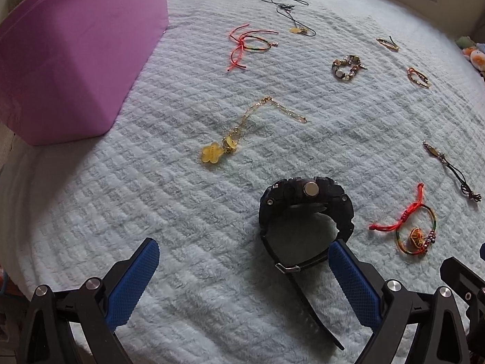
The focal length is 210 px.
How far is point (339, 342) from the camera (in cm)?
11.5
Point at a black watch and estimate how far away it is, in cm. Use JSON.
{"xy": [306, 205], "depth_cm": 13.1}
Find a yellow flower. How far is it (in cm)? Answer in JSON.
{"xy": [215, 152], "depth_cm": 18.2}
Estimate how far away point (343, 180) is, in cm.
17.4
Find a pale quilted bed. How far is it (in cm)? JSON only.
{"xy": [175, 226], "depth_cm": 15.7}
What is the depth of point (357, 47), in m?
0.287
